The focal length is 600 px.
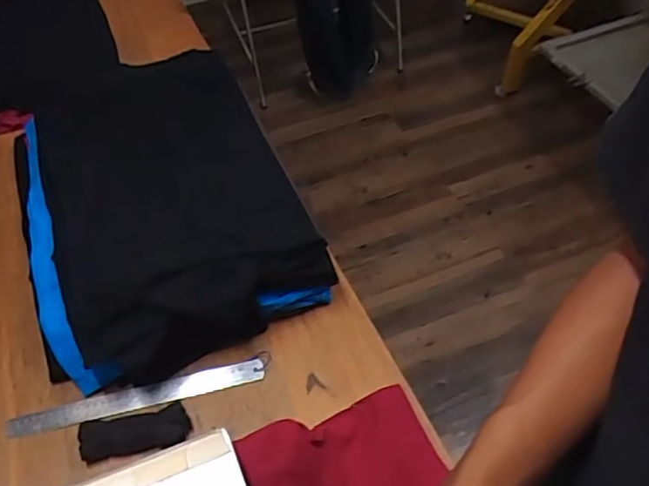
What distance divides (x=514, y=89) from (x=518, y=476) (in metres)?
2.260

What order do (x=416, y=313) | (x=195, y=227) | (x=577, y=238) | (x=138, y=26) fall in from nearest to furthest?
(x=195, y=227) → (x=138, y=26) → (x=416, y=313) → (x=577, y=238)

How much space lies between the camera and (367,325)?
841 millimetres

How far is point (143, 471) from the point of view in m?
0.543

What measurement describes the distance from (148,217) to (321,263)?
259mm

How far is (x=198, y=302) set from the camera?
743 mm

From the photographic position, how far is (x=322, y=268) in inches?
31.94

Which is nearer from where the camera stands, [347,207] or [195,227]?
[195,227]

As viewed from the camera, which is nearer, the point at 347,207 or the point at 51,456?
the point at 51,456

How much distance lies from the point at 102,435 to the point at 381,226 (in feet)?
4.473

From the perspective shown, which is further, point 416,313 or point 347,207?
point 347,207

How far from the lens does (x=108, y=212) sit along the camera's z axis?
2.847 ft

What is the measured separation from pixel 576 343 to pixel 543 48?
7.002 ft

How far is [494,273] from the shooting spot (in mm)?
1863

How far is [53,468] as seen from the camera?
0.709 m

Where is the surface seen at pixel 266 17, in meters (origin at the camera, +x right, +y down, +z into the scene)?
(-0.249, -0.967, 2.570)

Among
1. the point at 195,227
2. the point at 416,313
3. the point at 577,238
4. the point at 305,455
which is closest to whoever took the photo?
the point at 305,455

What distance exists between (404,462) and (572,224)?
4.920 feet

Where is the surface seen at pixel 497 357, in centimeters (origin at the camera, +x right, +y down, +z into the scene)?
(47.0, 31.2, 165.0)

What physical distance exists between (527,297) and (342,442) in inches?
48.56

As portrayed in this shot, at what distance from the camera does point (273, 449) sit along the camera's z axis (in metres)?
0.658

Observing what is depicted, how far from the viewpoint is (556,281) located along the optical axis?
72.47 inches

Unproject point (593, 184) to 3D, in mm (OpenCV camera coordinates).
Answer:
(909, -199, 2061)
